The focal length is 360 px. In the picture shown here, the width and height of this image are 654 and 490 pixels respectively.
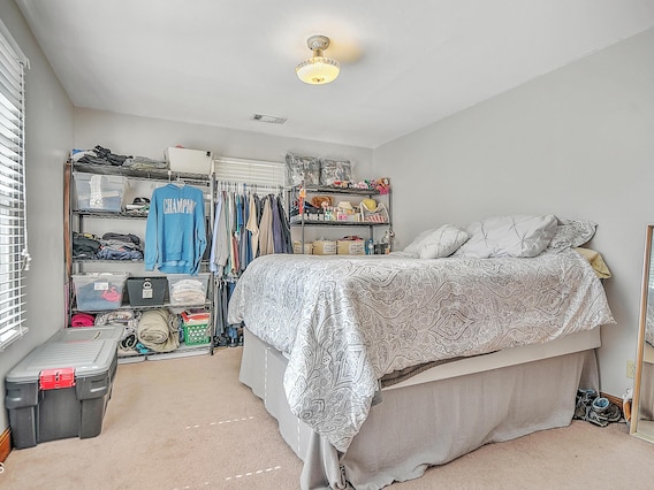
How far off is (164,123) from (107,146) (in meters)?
0.59

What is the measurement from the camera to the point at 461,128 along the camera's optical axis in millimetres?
3450

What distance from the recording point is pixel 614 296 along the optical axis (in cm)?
236

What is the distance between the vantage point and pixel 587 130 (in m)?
2.49

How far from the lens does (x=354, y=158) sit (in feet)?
15.5

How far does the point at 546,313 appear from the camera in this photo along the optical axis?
2.01 metres

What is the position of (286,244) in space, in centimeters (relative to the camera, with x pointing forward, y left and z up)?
(379, 44, 1)

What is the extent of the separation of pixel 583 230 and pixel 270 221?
8.64 feet

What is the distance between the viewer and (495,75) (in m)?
2.74

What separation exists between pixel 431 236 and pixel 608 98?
143 centimetres

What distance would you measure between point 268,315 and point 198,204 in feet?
6.05

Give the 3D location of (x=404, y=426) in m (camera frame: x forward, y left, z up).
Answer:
(1.65, -0.35, -0.83)

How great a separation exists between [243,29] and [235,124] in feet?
6.00

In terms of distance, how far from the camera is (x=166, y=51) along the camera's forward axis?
2324 millimetres

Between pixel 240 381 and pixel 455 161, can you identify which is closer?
pixel 240 381

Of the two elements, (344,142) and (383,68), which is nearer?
(383,68)

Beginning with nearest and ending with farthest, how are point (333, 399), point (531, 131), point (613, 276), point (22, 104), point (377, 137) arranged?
1. point (333, 399)
2. point (22, 104)
3. point (613, 276)
4. point (531, 131)
5. point (377, 137)

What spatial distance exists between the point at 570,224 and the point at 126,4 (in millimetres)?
3017

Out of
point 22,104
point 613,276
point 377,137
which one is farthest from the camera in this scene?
point 377,137

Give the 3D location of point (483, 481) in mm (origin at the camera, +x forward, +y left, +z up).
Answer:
(1619, -689, -1049)

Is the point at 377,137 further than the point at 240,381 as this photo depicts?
Yes

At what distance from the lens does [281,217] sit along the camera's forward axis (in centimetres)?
380

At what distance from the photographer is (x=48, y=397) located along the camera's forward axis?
182cm
